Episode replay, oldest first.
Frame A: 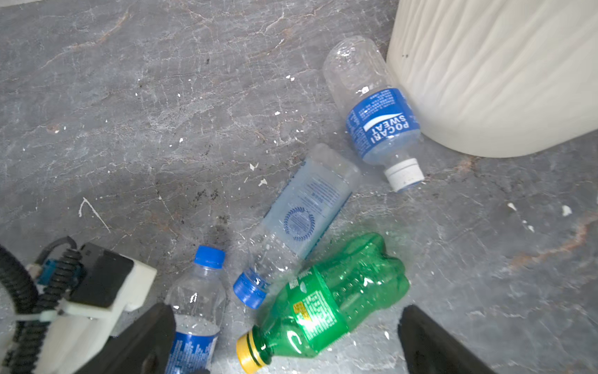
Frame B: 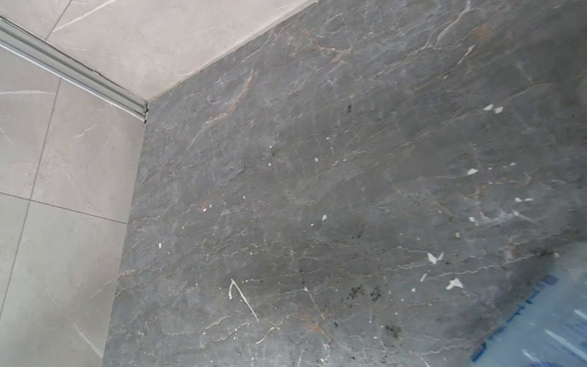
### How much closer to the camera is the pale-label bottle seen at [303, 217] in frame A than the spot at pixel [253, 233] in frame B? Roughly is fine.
190 millimeters

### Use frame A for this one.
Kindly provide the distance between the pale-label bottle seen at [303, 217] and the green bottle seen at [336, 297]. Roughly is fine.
Roughly 68 millimeters

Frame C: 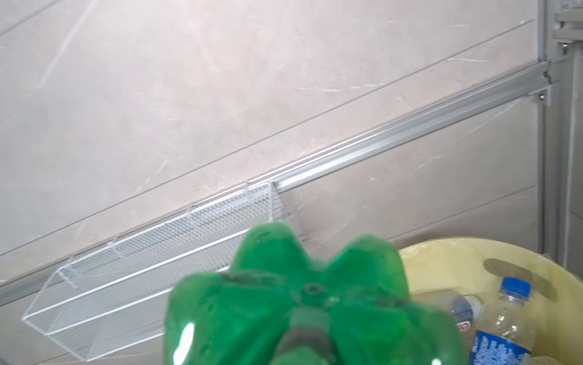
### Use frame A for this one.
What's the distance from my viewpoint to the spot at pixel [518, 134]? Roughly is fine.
Roughly 216 millimeters

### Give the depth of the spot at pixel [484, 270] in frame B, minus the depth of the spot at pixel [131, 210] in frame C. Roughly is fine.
-287 millimeters

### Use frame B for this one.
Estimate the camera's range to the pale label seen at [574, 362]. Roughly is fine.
Roughly 186 millimeters

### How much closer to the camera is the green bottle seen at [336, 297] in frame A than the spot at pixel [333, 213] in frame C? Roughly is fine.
365 millimeters

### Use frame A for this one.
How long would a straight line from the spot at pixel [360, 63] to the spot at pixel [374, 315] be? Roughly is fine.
Roughly 241 millimeters

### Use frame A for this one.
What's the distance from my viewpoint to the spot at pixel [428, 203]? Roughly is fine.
Roughly 265 millimeters

